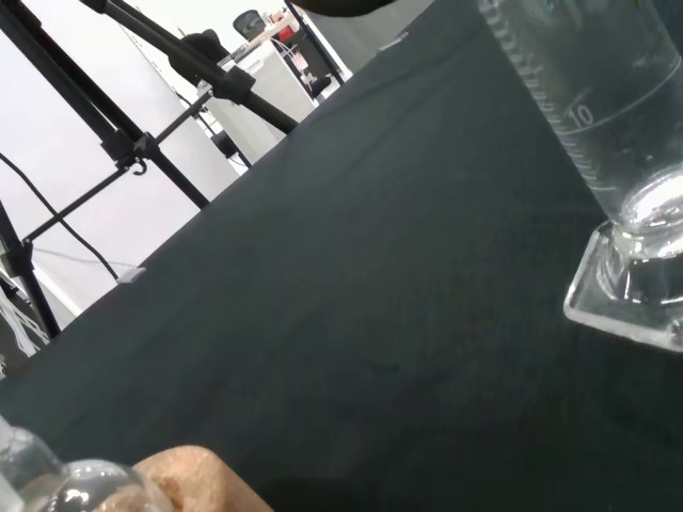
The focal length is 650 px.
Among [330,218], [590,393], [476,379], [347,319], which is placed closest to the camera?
[590,393]

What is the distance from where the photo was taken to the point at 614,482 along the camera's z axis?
12.9 cm

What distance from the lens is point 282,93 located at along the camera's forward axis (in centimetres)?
275.4

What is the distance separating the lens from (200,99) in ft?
2.50

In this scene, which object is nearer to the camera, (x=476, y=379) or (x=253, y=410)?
(x=476, y=379)

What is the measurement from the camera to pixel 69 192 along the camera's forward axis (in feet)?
6.92

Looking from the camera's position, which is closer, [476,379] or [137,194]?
[476,379]

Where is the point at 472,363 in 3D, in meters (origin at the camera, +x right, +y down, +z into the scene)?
(0.037, 0.030, 0.187)

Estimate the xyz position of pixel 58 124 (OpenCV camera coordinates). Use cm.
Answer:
(-91.2, -42.4, 209.6)

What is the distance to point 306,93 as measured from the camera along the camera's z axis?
2832 mm

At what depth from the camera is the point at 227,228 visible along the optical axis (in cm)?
51.5

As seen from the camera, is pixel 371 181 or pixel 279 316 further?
pixel 371 181

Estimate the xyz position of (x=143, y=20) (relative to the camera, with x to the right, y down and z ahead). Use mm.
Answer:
(-221, -260, 723)

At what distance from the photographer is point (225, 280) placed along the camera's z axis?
40.5cm

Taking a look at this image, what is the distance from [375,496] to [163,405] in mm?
161

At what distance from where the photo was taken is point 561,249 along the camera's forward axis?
0.21 metres

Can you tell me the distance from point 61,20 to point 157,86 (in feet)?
1.17

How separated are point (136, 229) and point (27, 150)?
40.7 cm

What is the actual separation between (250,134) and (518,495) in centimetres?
268.8

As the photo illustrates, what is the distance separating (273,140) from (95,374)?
238.0 centimetres

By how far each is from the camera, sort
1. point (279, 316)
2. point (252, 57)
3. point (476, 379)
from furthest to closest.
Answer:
point (252, 57)
point (279, 316)
point (476, 379)

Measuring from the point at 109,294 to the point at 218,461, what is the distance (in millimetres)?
451

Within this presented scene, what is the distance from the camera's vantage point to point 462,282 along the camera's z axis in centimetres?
22.7
